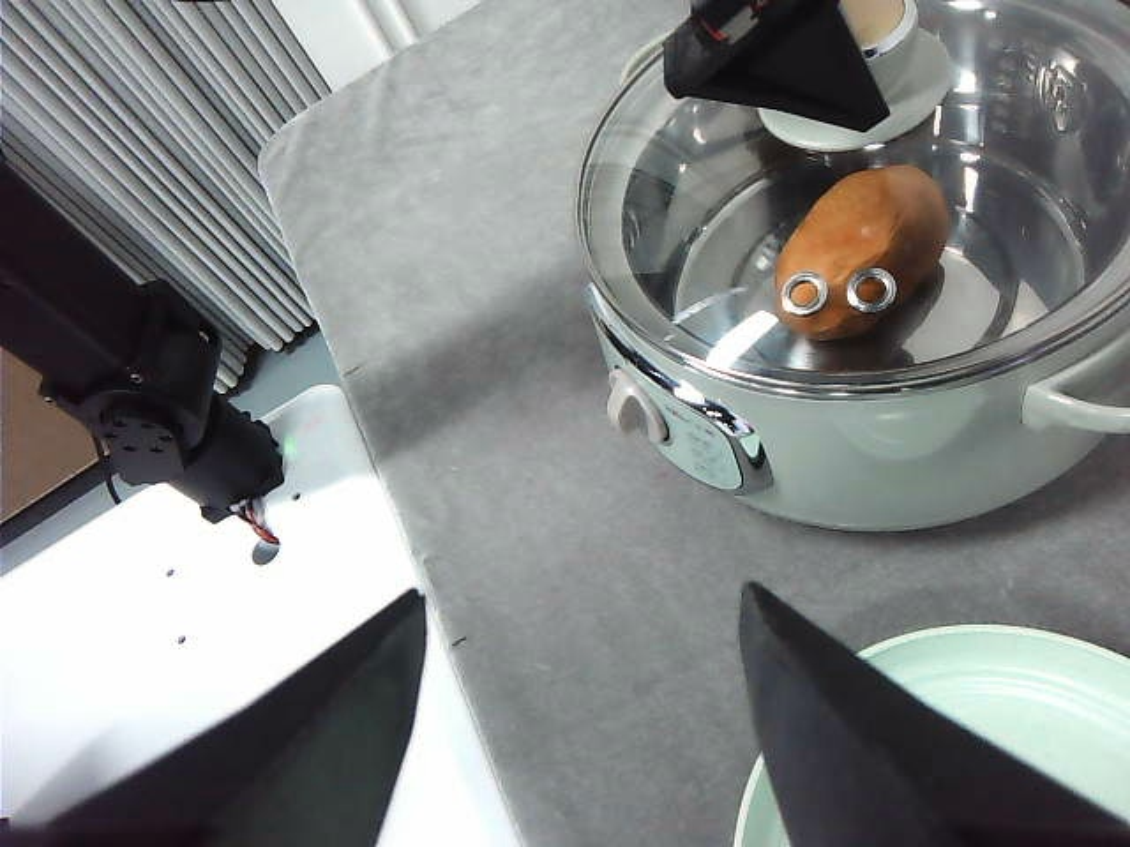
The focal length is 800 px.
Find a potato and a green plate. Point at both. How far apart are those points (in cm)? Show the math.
Potato: at (880, 219), depth ≈ 34.9 cm
Green plate: at (1046, 696), depth ≈ 32.1 cm
Gap in the image plane ≈ 20.6 cm
Depth gap = 34.9 - 32.1 = 2.8 cm
Distance = sqrt(gap in the image plane^2 + depth gap^2) = sqrt(20.6^2 + 2.8^2) = 20.8 cm
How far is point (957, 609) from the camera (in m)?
0.357
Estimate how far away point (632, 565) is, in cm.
41.6
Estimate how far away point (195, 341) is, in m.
0.459
